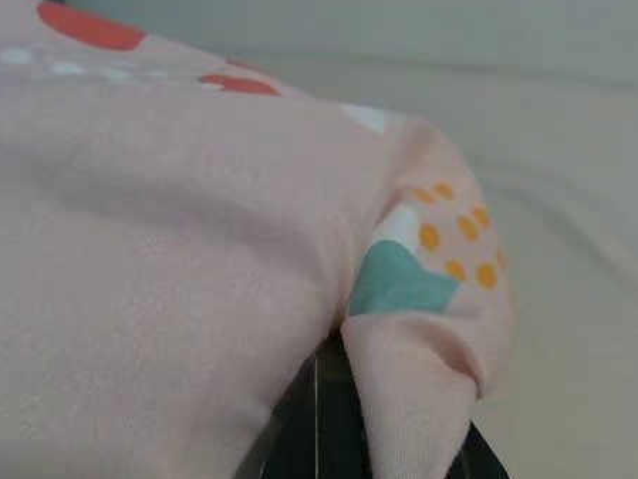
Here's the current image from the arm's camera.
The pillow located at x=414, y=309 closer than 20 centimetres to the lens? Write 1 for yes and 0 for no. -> 1
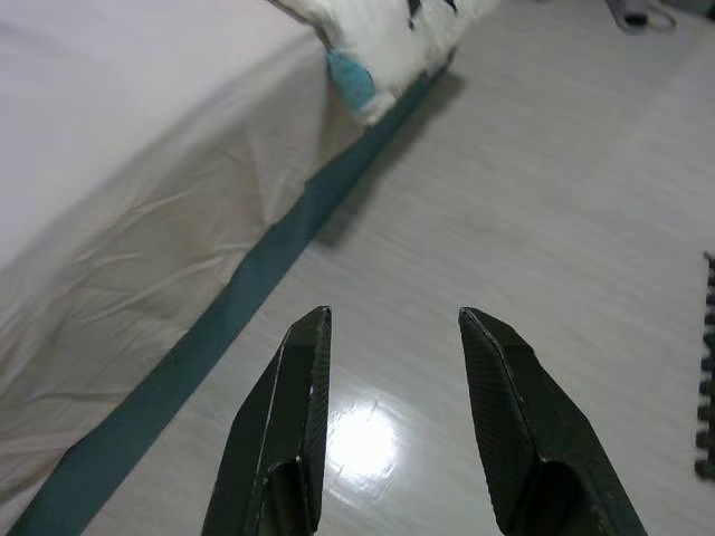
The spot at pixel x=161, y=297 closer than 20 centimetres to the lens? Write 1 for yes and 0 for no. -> 0
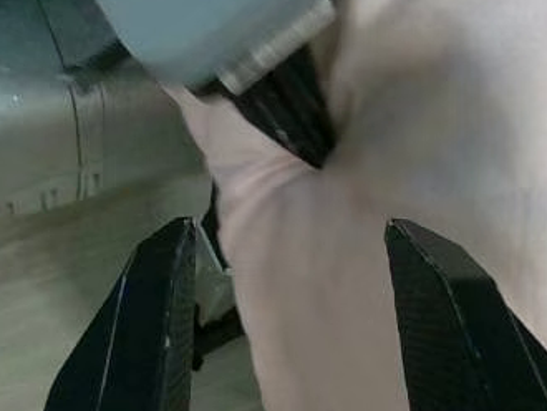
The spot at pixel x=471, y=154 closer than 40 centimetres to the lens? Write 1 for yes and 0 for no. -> 1
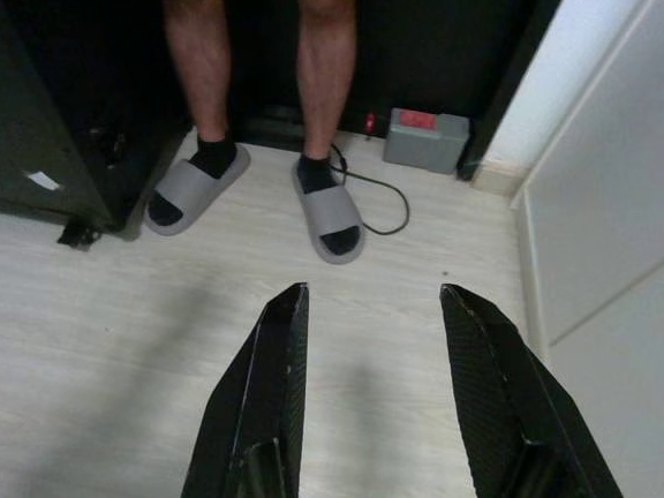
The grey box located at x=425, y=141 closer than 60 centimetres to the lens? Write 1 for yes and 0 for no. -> 0
